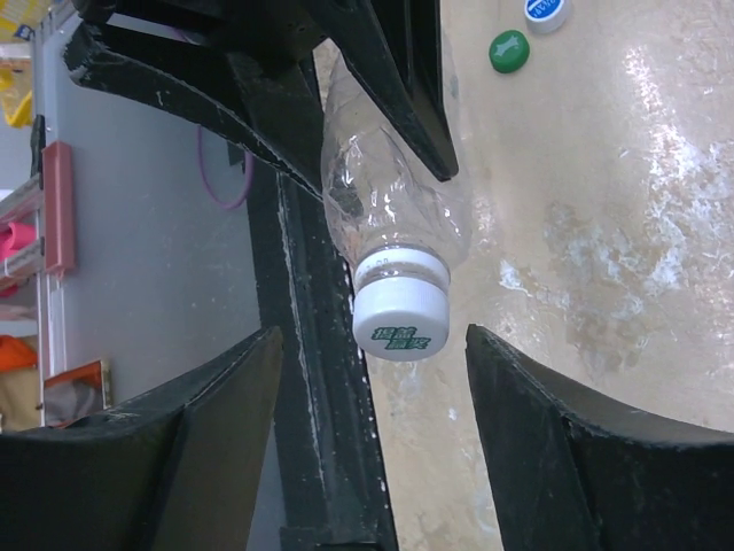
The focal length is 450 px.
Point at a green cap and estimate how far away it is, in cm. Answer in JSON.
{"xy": [508, 51], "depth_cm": 34.5}
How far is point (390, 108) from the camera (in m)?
0.157
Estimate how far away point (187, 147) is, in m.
0.547
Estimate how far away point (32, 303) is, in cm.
72.5
